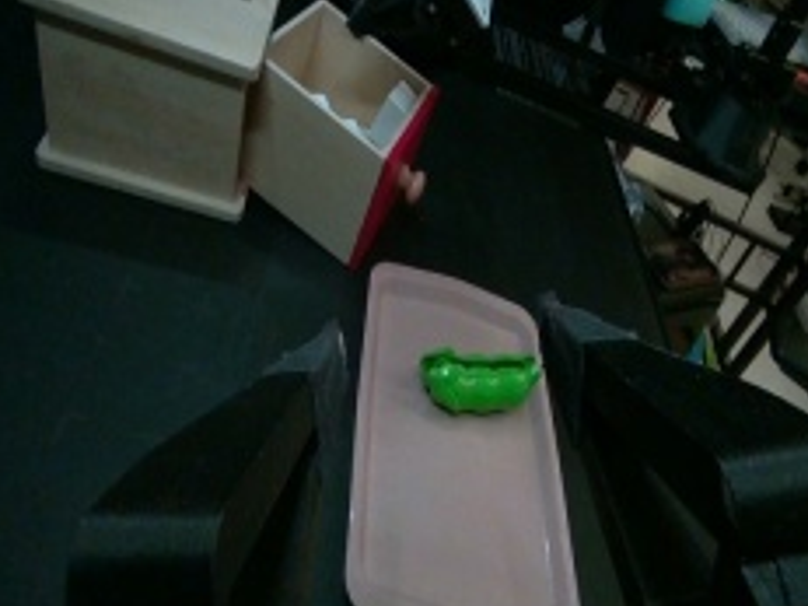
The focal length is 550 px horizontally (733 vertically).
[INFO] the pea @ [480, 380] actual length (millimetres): 85
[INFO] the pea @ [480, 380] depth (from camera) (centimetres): 39.1
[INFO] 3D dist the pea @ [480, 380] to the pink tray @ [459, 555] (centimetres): 8.9
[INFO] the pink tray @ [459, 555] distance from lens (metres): 0.347
